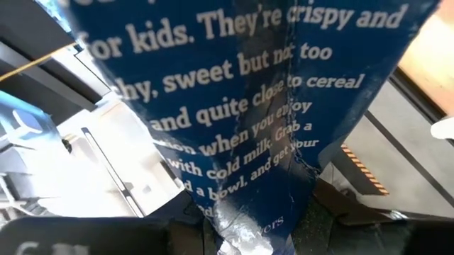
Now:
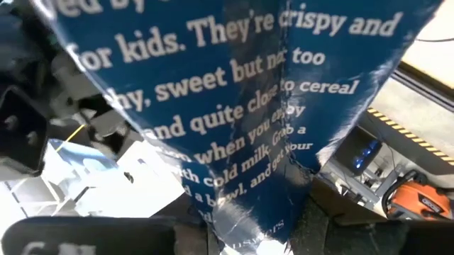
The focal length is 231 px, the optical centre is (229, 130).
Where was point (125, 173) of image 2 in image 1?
[63, 140]
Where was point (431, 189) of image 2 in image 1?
hidden
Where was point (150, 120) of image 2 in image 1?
moved
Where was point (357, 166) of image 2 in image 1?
hidden
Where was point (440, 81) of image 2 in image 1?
[402, 71]
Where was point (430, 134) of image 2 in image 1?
[366, 156]
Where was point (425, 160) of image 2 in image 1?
[357, 180]
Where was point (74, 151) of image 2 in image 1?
[2, 99]
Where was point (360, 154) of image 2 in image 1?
hidden
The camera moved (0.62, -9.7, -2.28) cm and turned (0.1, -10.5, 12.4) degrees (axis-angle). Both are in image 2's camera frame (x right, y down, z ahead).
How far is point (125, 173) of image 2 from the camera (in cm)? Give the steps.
Match in image 1: (63, 140)
Lens distortion: small
Corrected for the turn = (63, 140) rotated by (-0.1, 10.5, -12.4) degrees = (125, 167)
Disparity in y = 167 − 173 = -6 px, too small to triangulate
Depth ≈ 349.2 cm
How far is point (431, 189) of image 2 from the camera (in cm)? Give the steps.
Match in image 1: hidden, so can't triangulate
Depth ≈ 219.8 cm
